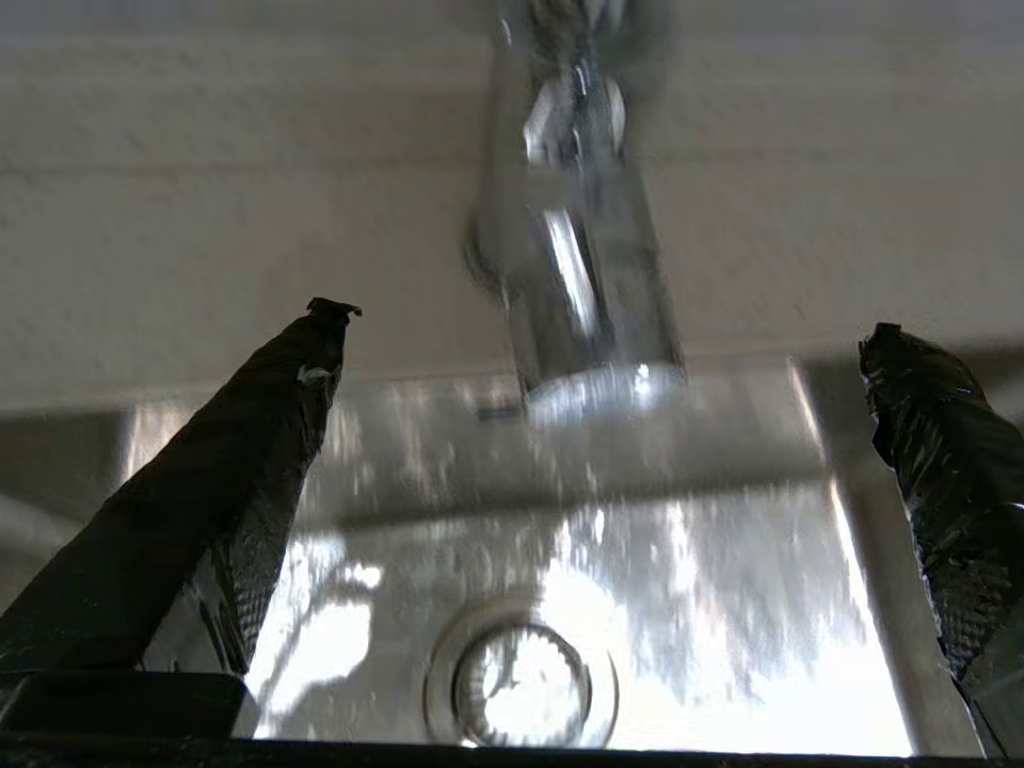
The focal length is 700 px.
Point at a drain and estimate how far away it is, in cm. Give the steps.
Position in the image: (522, 670)
Edge pixels: (429, 669), (613, 669)
Apparent size = 613 - 429 = 184 px
True size ~ 10.9 cm
Depth = focal length * true size / apparent size = 700 * 10.9 / 184 = 41.5 cm
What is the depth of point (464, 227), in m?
0.277
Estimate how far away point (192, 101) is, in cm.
25.7
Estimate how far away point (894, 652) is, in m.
0.424
